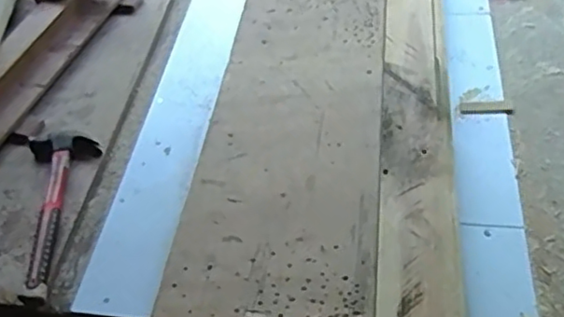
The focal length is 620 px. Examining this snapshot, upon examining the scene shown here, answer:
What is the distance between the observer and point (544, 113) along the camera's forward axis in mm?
871

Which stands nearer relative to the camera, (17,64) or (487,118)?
(487,118)

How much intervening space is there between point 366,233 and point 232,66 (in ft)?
1.20

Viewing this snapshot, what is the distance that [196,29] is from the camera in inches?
42.22

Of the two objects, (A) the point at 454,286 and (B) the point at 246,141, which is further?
(B) the point at 246,141

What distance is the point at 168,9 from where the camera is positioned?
1114 millimetres

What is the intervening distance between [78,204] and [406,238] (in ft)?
1.37

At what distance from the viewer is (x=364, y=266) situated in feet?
2.25

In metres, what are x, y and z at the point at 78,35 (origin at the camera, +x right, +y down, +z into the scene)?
(-0.345, -0.208, 1.035)

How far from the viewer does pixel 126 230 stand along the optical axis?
76.0 centimetres

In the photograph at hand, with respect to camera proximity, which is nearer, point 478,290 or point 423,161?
point 478,290

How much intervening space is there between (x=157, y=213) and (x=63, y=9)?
1.574ft

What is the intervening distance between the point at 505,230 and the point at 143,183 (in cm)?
44.8

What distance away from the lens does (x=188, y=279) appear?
688 mm

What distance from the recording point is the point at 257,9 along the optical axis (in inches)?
41.28

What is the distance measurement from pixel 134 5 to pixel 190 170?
43.5 centimetres

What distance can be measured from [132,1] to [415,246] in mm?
705

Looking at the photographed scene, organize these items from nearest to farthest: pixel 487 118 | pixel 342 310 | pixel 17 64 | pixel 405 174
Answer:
pixel 342 310 → pixel 405 174 → pixel 487 118 → pixel 17 64

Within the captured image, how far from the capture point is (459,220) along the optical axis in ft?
2.44

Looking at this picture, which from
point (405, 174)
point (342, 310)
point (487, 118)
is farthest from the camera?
point (487, 118)

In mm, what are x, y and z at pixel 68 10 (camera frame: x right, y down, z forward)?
(-369, -255, 1052)

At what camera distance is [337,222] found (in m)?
0.73

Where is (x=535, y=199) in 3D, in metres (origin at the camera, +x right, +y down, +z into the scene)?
(0.295, 0.048, 0.762)
